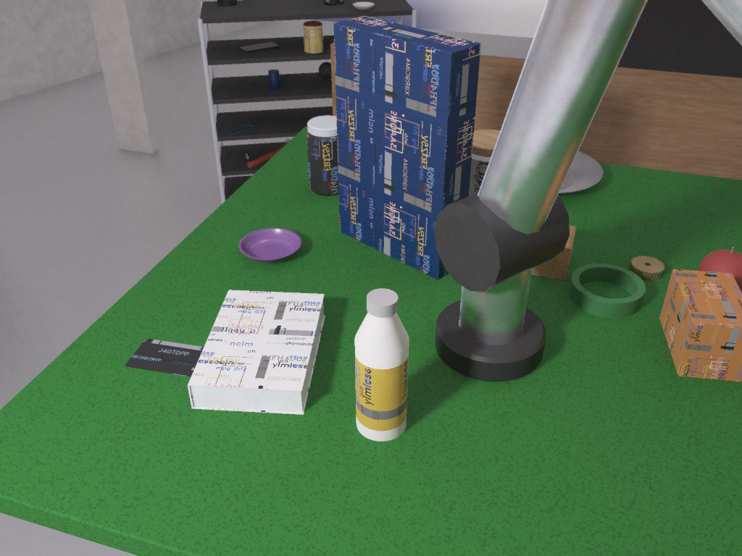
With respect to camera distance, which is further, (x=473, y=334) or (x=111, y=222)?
(x=111, y=222)

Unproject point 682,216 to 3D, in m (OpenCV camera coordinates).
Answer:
(0.503, -0.100, 1.158)

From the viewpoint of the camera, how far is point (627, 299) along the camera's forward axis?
0.922 metres

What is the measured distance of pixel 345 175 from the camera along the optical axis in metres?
1.053

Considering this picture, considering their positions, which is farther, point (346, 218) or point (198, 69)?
point (198, 69)

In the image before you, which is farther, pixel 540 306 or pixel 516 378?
pixel 540 306

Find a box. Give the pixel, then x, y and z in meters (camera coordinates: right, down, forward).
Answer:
[703,324], at (0.367, 0.052, 0.791)

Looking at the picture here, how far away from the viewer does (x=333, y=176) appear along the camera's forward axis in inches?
47.07

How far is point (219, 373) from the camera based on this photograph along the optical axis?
2.581ft

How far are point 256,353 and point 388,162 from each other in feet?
1.085

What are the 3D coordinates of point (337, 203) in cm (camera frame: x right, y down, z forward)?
(-5.6, -12.4, 119.7)

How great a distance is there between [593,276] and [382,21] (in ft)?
1.478

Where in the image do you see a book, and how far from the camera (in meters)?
(259, 353), 0.816 meters

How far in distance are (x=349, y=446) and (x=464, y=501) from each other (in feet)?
0.434

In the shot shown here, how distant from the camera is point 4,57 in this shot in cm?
410.3

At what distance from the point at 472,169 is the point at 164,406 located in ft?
1.893

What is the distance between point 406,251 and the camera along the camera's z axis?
3.362 ft

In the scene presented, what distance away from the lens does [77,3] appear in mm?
4351

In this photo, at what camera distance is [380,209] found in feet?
3.371
